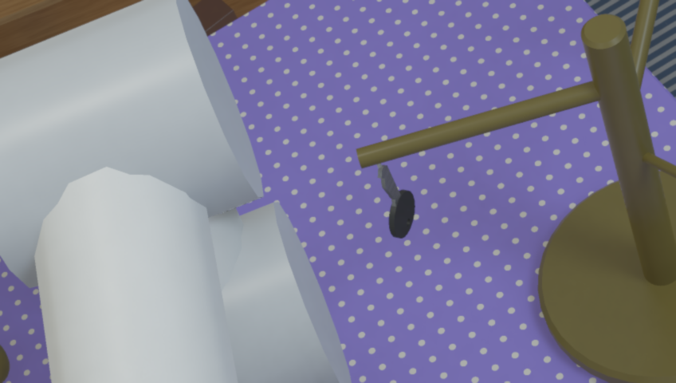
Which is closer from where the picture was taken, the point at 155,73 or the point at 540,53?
the point at 155,73

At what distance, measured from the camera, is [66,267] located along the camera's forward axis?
70.2cm

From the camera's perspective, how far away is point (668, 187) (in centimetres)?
99.9

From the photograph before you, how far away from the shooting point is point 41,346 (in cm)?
108.0

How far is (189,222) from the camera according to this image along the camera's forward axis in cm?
71.5

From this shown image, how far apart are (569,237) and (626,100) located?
0.594 feet

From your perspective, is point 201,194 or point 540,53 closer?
point 201,194

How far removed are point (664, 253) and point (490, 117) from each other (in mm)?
159

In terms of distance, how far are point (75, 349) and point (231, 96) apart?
16.0 centimetres

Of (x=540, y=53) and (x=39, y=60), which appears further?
(x=540, y=53)

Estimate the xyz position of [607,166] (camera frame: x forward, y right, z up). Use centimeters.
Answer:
(103.7, 16.3, 1.5)

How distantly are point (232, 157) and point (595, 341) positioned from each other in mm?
319

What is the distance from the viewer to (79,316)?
27.24 inches

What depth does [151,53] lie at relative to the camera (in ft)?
2.329

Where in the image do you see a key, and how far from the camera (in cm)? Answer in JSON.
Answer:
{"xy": [399, 204], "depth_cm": 88.2}

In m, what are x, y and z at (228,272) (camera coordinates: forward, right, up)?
(0.763, -0.049, -0.036)

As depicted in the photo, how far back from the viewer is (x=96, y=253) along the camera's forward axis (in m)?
0.697

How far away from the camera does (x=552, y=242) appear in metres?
0.999
